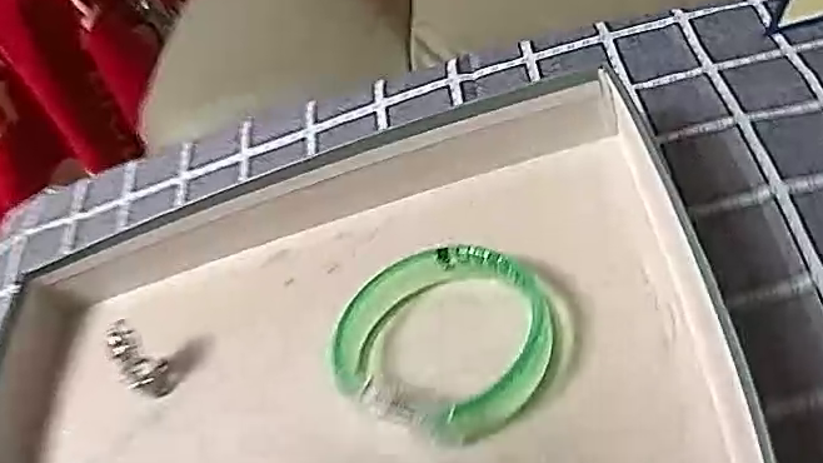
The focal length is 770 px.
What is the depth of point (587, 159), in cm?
30.1
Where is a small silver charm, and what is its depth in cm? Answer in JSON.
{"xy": [141, 373], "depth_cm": 30.3}
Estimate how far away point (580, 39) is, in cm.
35.6
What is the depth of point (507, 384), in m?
0.24
